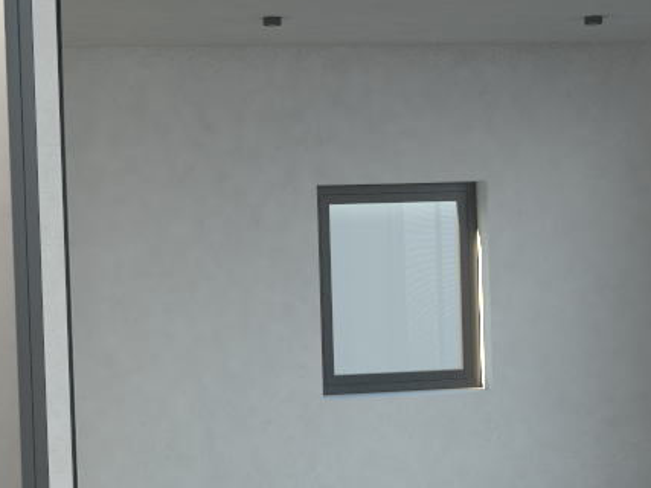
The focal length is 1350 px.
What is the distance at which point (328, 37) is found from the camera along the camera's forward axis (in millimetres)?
6580

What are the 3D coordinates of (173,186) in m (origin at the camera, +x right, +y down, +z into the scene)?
(-0.76, -0.28, 6.74)

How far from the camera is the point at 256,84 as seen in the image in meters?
6.82

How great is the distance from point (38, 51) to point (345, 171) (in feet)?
13.2

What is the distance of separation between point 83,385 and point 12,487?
375 cm

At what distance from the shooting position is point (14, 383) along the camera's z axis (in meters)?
2.96

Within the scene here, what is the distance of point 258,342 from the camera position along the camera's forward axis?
269 inches

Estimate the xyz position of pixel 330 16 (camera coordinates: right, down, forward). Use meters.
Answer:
(0.02, -1.00, 5.93)

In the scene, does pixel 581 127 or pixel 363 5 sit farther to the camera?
pixel 581 127

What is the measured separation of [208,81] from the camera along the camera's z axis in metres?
6.77

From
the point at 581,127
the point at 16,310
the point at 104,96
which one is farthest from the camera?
the point at 581,127

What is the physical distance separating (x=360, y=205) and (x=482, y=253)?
0.70 m

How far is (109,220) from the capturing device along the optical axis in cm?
669

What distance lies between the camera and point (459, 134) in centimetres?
701

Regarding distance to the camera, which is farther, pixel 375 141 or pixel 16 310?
pixel 375 141

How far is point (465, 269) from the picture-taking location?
7.23 metres

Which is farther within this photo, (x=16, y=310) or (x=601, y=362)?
(x=601, y=362)

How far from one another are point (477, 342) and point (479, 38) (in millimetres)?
1617

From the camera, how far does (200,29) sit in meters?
6.21

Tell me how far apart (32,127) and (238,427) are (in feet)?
13.2

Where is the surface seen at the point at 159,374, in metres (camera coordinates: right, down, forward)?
(-0.83, 0.65, 6.73)

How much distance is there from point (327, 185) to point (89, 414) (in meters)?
1.69

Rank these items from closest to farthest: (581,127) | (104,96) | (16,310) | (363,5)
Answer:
1. (16,310)
2. (363,5)
3. (104,96)
4. (581,127)
